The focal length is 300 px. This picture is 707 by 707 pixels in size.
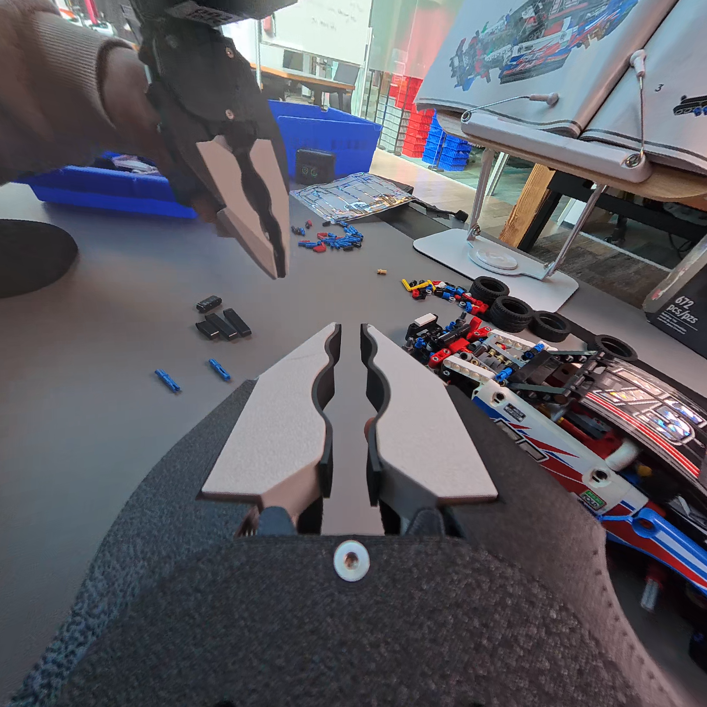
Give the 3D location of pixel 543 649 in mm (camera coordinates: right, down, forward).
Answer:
(26, 41, 41)

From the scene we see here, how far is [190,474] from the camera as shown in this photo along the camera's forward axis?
0.07m

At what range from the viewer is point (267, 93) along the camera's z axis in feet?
9.75

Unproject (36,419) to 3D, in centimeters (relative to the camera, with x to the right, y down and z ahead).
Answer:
(-19.5, 4.1, 18.3)

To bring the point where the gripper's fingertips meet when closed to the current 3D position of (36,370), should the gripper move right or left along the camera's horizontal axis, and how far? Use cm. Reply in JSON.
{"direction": "left", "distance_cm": 22.1}

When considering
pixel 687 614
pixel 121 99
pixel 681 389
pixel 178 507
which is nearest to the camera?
pixel 178 507

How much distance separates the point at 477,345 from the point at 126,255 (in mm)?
378

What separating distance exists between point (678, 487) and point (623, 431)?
1.26 inches

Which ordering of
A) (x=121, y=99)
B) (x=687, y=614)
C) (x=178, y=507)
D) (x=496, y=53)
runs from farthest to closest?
(x=496, y=53) > (x=121, y=99) > (x=687, y=614) > (x=178, y=507)

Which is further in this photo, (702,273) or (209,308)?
(702,273)

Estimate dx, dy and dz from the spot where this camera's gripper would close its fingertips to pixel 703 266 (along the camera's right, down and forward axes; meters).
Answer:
(0.414, -0.089, 0.199)

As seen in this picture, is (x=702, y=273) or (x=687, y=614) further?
(x=702, y=273)

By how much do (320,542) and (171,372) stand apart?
0.710ft

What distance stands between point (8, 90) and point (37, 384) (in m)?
0.20

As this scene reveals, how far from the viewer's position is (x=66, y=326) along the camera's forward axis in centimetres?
24.0

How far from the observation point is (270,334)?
10.68 inches

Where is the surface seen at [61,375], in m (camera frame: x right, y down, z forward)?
(-0.204, 0.015, 0.207)

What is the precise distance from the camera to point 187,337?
0.25 meters

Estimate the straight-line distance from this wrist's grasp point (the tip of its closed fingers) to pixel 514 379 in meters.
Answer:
0.13

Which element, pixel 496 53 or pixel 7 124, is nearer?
pixel 7 124

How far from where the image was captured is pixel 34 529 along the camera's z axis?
144 millimetres

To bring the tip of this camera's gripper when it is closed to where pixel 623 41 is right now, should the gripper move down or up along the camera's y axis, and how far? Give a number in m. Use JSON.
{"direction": "up", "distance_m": 0.269}

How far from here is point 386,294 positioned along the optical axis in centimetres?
35.4

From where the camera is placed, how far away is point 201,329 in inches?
10.05

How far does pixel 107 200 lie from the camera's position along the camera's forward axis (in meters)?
0.38

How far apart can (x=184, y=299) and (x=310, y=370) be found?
246 millimetres

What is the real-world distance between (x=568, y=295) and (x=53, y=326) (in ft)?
1.88
